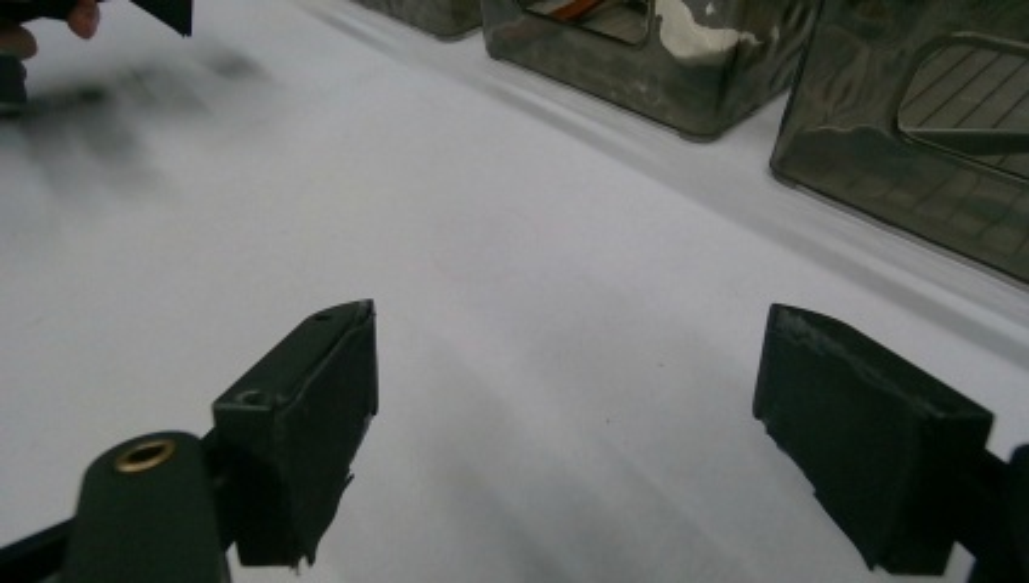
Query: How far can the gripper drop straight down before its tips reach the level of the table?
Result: The drop is 4 centimeters.
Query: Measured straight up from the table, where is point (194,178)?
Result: It's 0 centimeters up.
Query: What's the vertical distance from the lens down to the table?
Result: It's 13 centimeters up.
